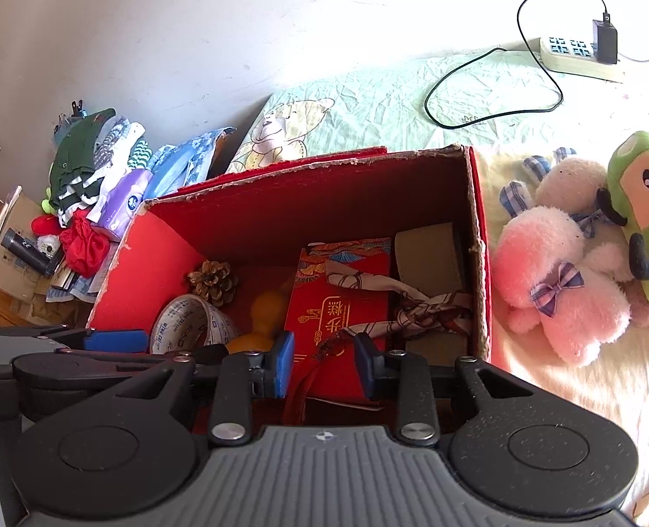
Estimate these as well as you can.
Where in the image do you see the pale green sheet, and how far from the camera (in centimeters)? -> (390,104), 40.2 cm
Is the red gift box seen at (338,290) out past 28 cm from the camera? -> No.
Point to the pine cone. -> (212,281)
